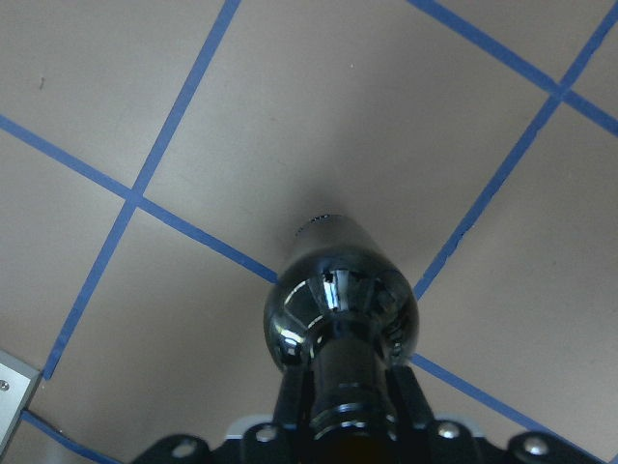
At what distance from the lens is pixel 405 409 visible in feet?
0.427

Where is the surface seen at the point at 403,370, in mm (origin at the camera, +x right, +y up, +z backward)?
(31, -48, -152)

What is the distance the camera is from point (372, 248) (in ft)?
0.761

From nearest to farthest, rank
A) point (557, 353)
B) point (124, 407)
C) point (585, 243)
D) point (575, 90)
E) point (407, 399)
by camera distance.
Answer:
1. point (407, 399)
2. point (575, 90)
3. point (585, 243)
4. point (557, 353)
5. point (124, 407)

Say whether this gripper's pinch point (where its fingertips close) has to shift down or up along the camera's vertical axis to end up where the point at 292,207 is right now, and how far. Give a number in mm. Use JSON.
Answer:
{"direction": "up", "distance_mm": 78}

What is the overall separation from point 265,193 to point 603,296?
291 millimetres

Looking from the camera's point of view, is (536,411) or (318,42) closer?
(318,42)

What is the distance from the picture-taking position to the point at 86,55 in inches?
13.49

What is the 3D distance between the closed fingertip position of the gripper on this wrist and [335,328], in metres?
0.027

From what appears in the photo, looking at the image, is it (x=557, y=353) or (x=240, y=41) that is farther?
(x=557, y=353)

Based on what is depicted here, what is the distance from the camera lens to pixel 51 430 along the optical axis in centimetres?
42.2

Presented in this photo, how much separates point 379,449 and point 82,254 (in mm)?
342

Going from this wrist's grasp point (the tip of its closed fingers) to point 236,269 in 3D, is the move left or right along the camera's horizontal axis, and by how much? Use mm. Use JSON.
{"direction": "left", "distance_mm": 77}

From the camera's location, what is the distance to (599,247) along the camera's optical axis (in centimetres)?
35.8

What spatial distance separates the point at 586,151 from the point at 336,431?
1.058 feet

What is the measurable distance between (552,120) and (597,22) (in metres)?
0.073

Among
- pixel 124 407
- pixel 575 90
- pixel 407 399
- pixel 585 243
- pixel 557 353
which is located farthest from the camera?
pixel 124 407

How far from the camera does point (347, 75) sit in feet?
1.105

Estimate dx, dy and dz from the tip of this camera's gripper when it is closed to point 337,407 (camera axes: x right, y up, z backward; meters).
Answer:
(-0.005, 0.010, 0.037)

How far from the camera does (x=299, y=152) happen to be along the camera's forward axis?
1.155ft

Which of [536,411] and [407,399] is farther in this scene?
[536,411]

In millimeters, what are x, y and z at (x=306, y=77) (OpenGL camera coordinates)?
(-5, 116, -339)

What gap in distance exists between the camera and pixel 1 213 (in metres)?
0.376

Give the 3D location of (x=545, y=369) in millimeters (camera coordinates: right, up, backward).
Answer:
(200, -120, -385)

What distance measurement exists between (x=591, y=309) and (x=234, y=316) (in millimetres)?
301

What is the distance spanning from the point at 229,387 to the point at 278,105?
25.0 cm

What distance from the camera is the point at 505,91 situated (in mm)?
334
